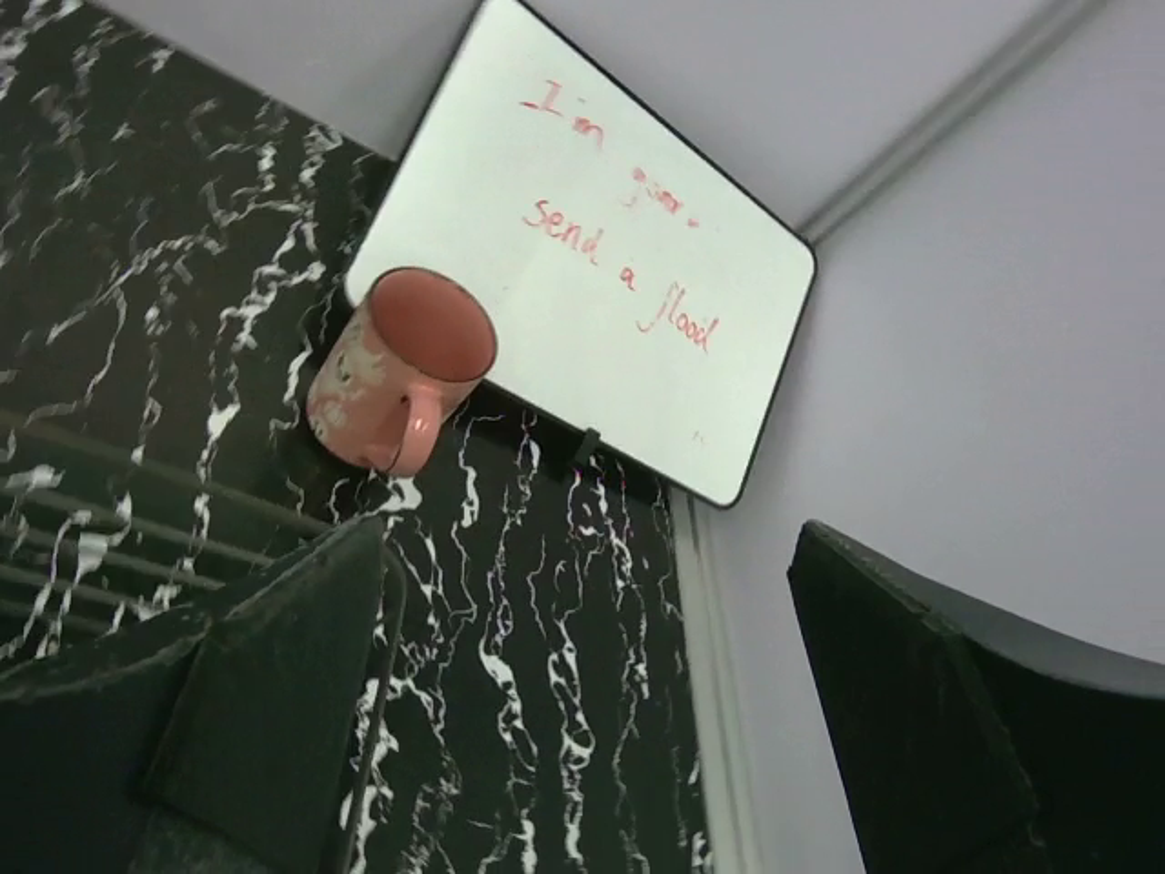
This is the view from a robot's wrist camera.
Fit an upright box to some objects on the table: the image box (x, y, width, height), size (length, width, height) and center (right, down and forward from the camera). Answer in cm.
pink mug: [306, 268, 191, 209], [11.9, 8.3, 11.8], [-13.0, -2.5, 45.9] cm

